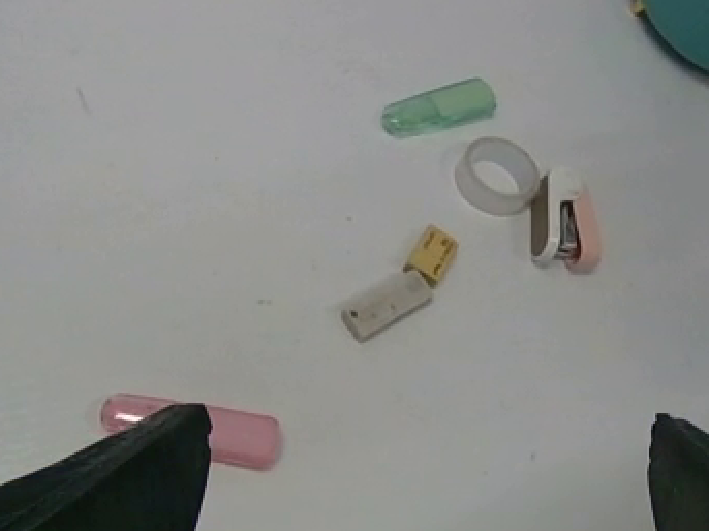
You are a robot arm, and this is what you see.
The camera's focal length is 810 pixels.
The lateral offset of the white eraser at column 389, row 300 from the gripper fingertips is 34mm left.
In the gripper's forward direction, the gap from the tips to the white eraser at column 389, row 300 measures 229mm.
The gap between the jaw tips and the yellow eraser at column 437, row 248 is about 347mm.
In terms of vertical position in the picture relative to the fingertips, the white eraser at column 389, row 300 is further up.
